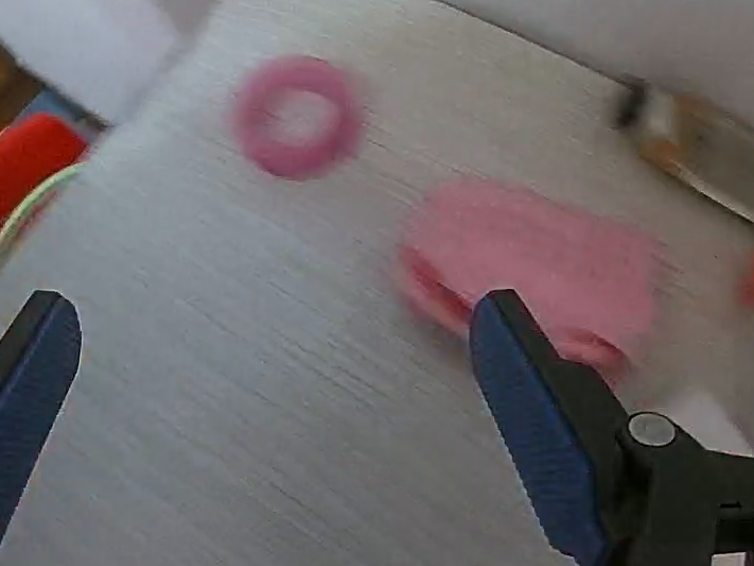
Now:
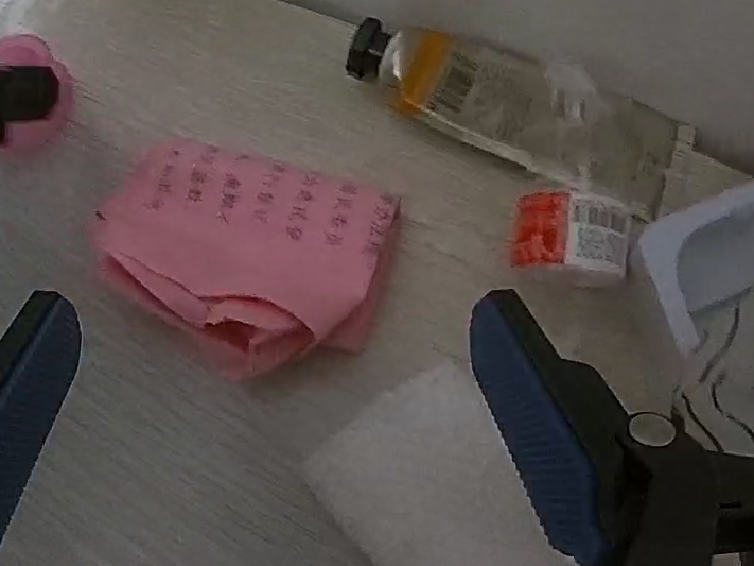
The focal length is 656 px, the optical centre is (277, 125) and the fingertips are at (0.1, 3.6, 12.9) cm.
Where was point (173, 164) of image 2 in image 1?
[468, 198]
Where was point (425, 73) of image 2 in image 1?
[685, 136]
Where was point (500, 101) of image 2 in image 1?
[733, 164]
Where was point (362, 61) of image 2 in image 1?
[625, 117]
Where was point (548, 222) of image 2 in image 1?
out of view
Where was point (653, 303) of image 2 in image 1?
out of view
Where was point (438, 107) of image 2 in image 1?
[690, 166]
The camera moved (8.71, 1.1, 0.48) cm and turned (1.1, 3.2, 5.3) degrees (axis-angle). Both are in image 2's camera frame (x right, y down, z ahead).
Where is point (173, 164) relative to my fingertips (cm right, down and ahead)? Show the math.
Match in image 1: (468, 198)
Lens distortion: small
Without the rotation = (468, 198) rotated by (-1.1, -3.2, -5.3) degrees = (436, 194)
Disparity in x = 436 − 173 = 263 px
Pixels from centre = 436 − 277 = 159 px
Depth = (focal length × move right − pixels from centre × move ahead) / disparity = (656 × 8.71 − 159 × 0.48) / 263 = (5713.76 − 76.32) / 263 = 5637.44 / 263 = 21.4 cm
Right of the camera = (x − centre x) × depth / focal length = (173 − 277) × 21.4 / 656 = -3.4 cm
Down from the camera = (y − centre y) × depth / focal length = (164 − 125) × 21.4 / 656 = 1.3 cm
Offset = (right, down, depth) − fingertips = (-3.4, 1.3, 21.4) − (0.1, 3.6, 12.9) = (-3.5, -2.3, 8.5) cm
Between the fingers? no
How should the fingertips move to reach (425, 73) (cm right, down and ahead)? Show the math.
Match in image 1: (685, 136)
Lens distortion: too large to triangulate
Estimated depth ≈ 19.8 cm
Right of the camera = (x − centre x) × depth / focal length = (425 − 277) × 19.8 / 656 = 4.5 cm
Down from the camera = (y − centre y) × depth / focal length = (73 − 125) × 19.8 / 656 = -1.6 cm
Offset = (right, down, depth) − fingertips = (4.5, -1.6, 19.8) − (0.1, 3.6, 12.9) = (4.4, -5.2, 6.9) cm
Between the fingers? no
